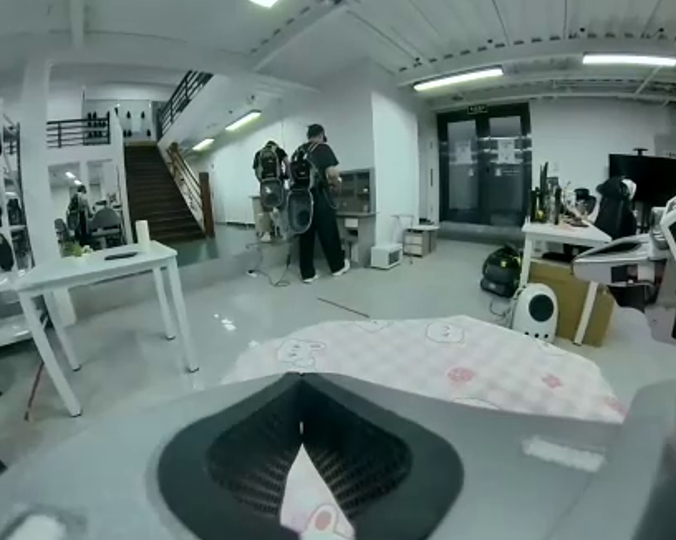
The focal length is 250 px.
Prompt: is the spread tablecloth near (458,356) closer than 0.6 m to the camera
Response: yes

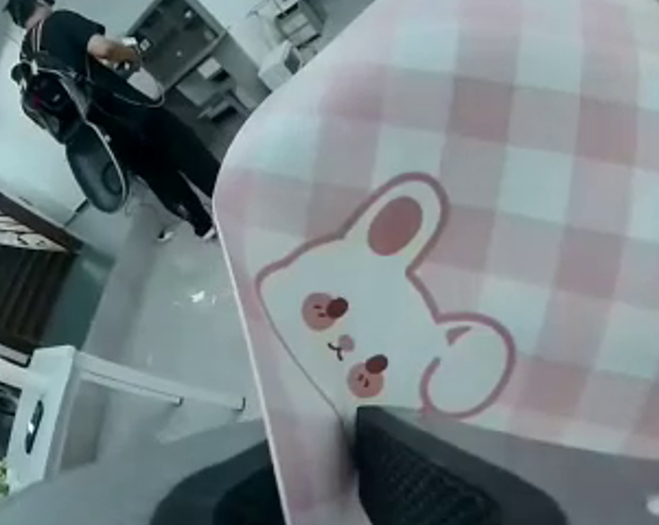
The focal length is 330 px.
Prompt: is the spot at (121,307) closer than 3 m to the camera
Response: yes

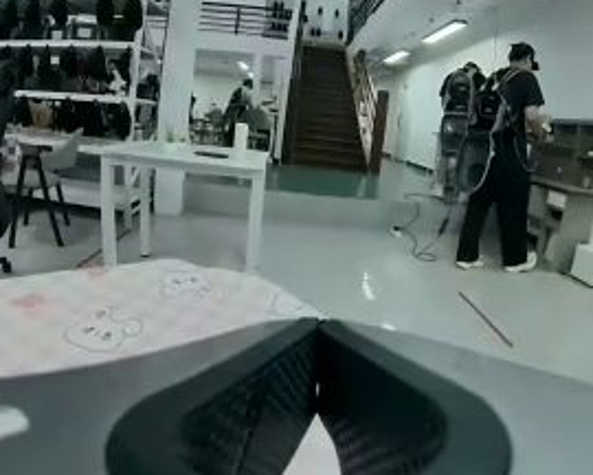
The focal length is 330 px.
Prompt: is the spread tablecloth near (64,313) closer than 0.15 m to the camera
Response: no

